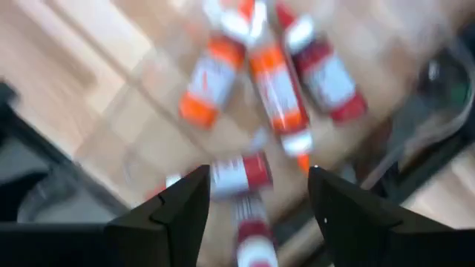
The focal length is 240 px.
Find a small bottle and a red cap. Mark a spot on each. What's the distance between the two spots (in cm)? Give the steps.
Small bottle: at (276, 81), depth ≈ 20.4 cm
Red cap: at (286, 18), depth ≈ 20.6 cm
Offset across the image ≈ 5.6 cm
Depth offset = 20.6 - 20.4 = 0.2 cm
Distance = √(offset across the image² + depth offset²) = √(5.6² + 0.2²) = 5.6 cm
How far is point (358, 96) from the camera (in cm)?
21.0
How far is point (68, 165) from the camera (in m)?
0.244
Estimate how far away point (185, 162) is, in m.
0.250
